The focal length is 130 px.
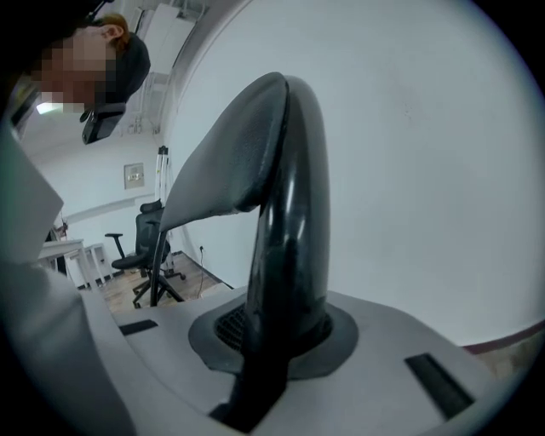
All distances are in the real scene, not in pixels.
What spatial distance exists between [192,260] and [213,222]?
147.9 centimetres

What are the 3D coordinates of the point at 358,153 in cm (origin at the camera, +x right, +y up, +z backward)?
(19.0, 14.8, -24.7)

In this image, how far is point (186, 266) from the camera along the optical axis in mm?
1689

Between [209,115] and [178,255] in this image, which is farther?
[178,255]

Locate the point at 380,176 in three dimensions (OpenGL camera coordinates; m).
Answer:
(0.230, 0.092, -0.229)

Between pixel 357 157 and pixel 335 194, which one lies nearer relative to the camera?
pixel 357 157

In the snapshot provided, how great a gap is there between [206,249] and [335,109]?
1286mm

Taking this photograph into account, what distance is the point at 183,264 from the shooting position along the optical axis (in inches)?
71.40

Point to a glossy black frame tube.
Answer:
(289, 239)

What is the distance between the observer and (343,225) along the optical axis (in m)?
0.31

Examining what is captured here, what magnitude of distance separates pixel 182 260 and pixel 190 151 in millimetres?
1999

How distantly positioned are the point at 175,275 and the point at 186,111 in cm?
179.9

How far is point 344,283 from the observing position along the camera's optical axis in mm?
336

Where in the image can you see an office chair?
(146,248)

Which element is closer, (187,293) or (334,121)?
(334,121)

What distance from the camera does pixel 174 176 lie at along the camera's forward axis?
59.80 inches

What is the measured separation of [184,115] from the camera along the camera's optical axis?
0.93m

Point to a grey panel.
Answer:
(226, 162)

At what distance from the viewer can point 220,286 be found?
0.96 metres

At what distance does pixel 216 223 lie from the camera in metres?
0.81
